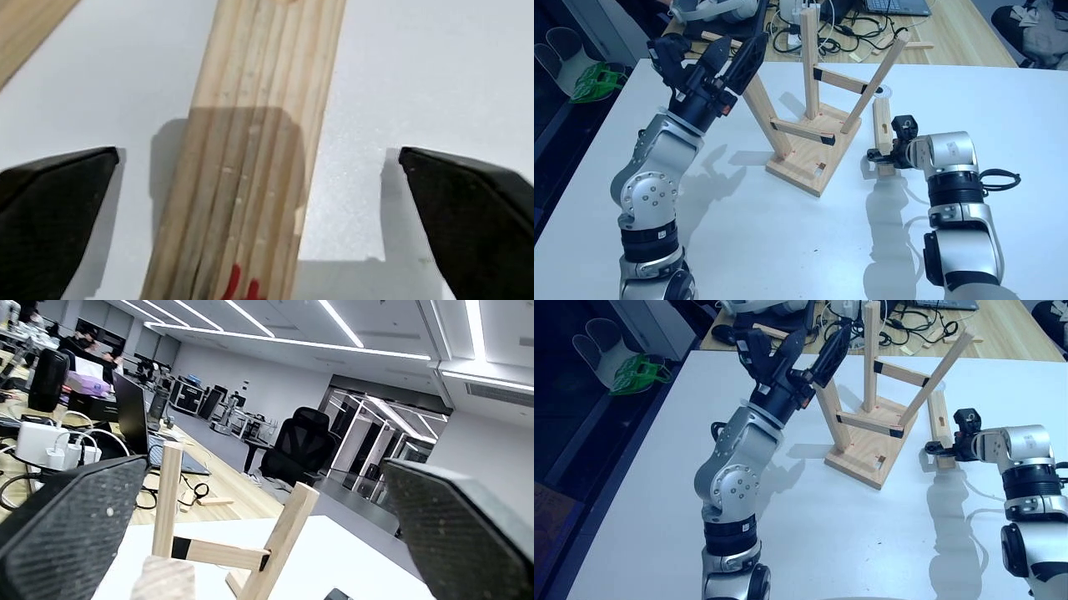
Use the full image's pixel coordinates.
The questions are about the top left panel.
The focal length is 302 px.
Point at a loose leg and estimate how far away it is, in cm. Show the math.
Position in the image: (279, 29)
Opposite edges: (190, 107), (320, 131)
Apparent size = √((320 - 190)² + (131 - 107)²) = 132 px
Physical size ≈ 4.0 cm
Depth = focal length × physical size / apparent size = 302 × 4.0 / 132 = 9.2 cm
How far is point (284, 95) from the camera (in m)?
0.092
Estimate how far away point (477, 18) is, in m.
0.115
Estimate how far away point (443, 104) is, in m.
0.109
